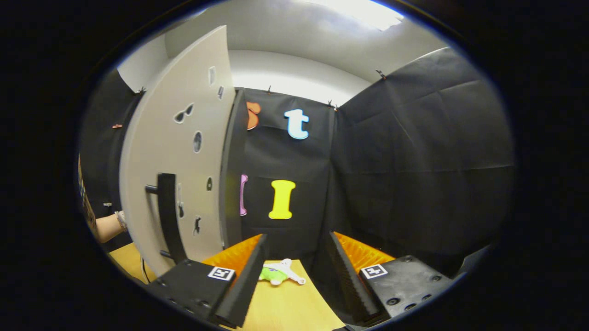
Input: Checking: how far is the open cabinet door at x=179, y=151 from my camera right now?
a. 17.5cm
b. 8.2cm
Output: a. 17.5cm
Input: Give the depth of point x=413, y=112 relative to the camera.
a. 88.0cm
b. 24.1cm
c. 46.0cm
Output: c. 46.0cm
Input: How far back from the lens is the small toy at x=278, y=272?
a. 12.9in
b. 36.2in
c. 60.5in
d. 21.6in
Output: d. 21.6in
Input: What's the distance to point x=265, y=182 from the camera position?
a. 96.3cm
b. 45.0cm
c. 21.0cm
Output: a. 96.3cm
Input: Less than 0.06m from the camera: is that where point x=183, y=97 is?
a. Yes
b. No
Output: b. No
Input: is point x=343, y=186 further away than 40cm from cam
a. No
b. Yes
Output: b. Yes
